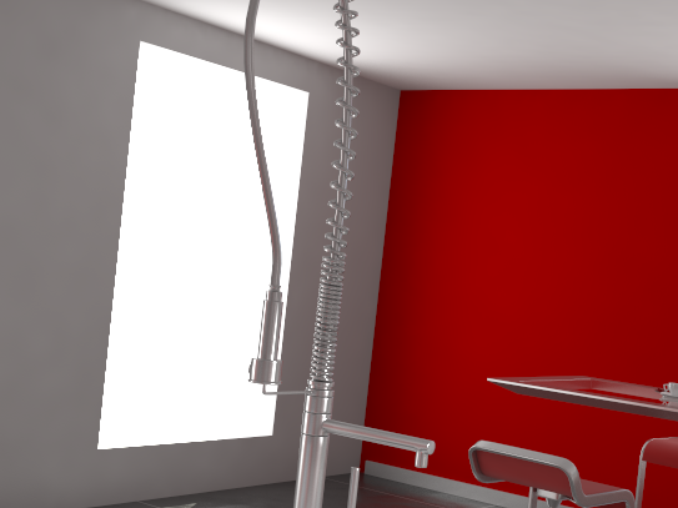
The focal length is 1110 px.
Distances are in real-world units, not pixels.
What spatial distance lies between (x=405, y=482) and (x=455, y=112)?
2.44m

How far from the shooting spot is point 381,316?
747cm

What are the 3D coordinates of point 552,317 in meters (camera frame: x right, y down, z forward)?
(1.30, 0.39, 6.64)

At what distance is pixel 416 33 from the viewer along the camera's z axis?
572 centimetres

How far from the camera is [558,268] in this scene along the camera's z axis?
21.8 feet

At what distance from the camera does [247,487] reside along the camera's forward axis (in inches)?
262

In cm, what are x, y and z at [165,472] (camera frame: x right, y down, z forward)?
(-95, 120, 616)

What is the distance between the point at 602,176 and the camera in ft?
21.3

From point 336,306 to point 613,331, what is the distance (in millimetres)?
5061

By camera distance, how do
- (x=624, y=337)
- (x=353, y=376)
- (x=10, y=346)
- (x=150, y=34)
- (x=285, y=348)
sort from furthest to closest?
(x=353, y=376), (x=285, y=348), (x=624, y=337), (x=150, y=34), (x=10, y=346)

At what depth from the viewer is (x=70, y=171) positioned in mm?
5561

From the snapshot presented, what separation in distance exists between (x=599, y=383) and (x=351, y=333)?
9.84ft

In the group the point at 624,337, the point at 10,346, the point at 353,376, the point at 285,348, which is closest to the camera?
the point at 10,346

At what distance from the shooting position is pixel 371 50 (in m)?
6.32

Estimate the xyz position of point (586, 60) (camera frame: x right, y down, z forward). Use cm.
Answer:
(131, -103, 583)

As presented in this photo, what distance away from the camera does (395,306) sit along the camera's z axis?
7404 millimetres

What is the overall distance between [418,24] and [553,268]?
6.26 feet

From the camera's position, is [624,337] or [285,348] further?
[285,348]

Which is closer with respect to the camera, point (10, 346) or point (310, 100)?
point (10, 346)

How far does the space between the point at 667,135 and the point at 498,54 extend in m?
1.14

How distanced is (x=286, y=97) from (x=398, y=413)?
2173 millimetres

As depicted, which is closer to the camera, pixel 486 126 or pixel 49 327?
pixel 49 327

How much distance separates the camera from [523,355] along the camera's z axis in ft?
22.1
